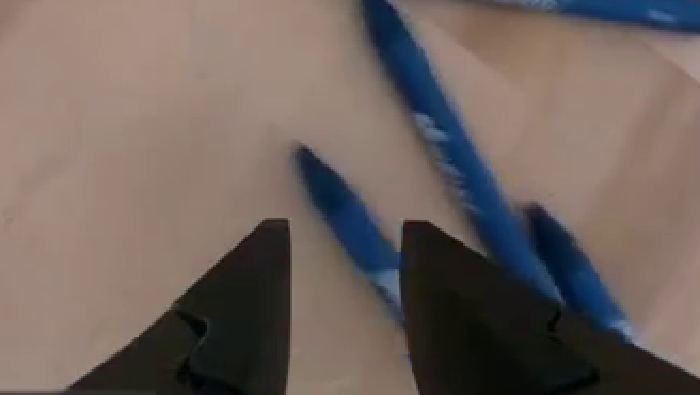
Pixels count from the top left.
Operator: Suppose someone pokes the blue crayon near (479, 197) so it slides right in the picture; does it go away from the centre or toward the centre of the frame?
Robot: away from the centre
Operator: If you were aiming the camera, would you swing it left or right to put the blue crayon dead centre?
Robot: right
